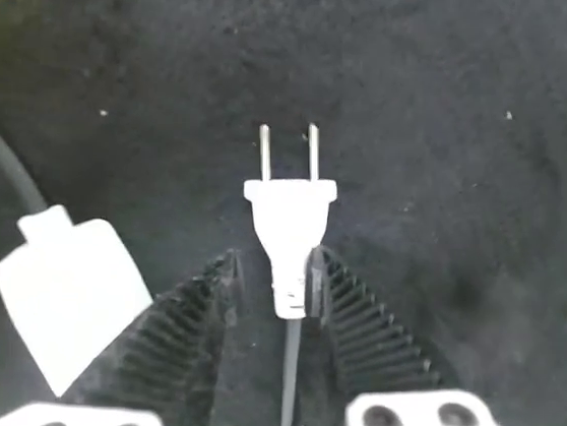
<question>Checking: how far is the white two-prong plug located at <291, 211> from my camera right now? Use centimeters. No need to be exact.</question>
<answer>12 cm</answer>
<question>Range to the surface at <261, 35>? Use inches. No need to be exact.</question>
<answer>5 in</answer>
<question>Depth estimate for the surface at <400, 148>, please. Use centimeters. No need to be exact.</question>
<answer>13 cm</answer>
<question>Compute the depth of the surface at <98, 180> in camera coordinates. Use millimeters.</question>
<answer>127 mm</answer>
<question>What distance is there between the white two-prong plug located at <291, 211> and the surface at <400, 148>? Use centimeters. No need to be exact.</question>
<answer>4 cm</answer>
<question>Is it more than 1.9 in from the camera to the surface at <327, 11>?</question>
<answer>Yes</answer>
